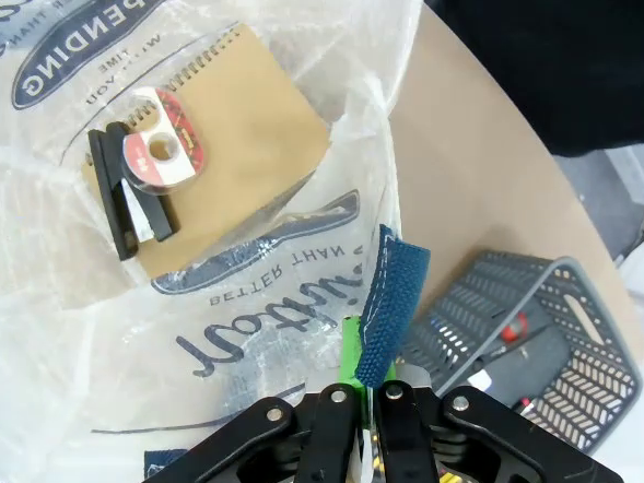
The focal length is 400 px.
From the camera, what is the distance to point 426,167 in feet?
1.234

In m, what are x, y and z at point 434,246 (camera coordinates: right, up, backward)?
(0.113, -0.005, -0.387)

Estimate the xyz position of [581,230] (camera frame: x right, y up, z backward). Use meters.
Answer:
(0.316, 0.016, -0.414)

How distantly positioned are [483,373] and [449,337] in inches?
5.19

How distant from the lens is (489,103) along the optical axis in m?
0.369

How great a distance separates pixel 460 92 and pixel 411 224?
0.144m

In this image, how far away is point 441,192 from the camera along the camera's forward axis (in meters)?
0.382

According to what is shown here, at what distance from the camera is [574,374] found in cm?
41.4

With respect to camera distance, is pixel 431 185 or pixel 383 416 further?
pixel 431 185

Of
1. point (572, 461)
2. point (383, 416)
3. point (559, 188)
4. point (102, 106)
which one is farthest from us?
point (559, 188)

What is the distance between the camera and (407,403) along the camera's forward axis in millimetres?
95

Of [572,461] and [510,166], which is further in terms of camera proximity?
[510,166]

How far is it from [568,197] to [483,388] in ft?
0.812

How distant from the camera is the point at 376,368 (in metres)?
0.114

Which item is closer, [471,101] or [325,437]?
[325,437]

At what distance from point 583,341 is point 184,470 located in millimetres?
474

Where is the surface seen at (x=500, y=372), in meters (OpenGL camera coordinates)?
(0.211, -0.154, -0.421)

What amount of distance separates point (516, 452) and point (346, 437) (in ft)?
0.132

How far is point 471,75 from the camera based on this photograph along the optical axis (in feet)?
1.180

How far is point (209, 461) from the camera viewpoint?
82mm

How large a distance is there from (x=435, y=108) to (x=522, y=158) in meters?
0.115

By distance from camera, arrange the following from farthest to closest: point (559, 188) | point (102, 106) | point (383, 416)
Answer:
1. point (559, 188)
2. point (102, 106)
3. point (383, 416)

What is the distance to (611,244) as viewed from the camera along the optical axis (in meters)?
1.283
